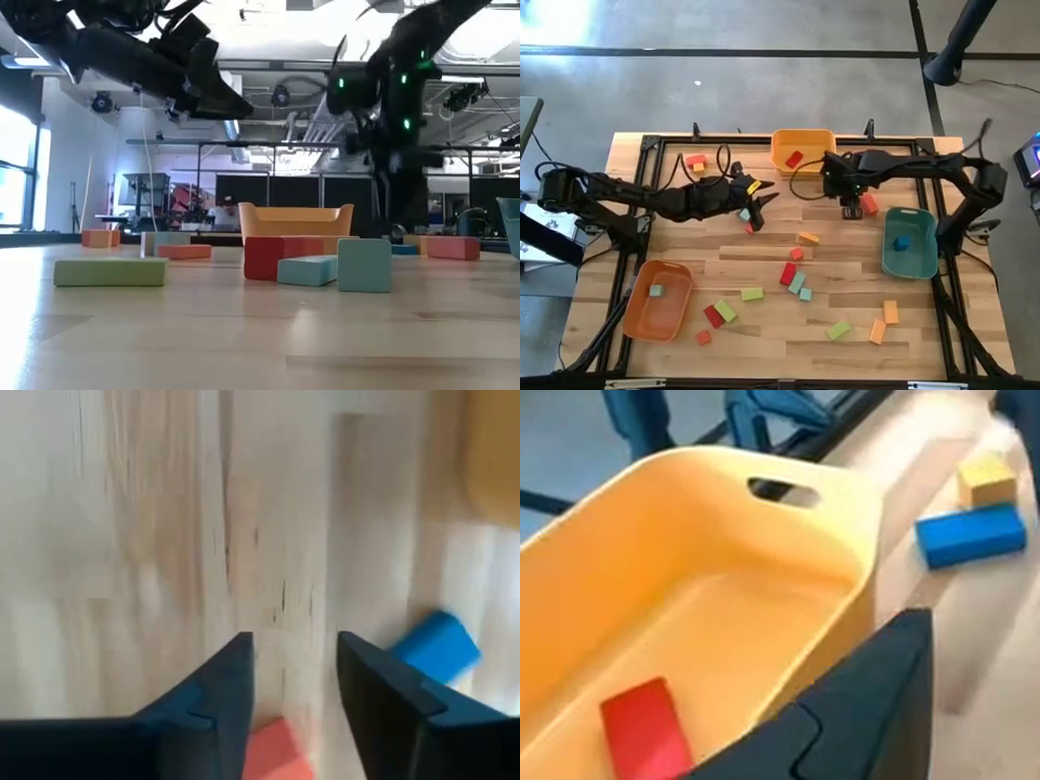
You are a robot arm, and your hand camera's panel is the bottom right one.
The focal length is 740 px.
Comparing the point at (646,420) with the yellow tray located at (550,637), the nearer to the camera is the yellow tray located at (550,637).
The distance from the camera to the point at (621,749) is 34.4 cm.
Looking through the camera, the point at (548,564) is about 37.2 cm away.
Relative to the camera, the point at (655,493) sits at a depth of 40.9 cm.
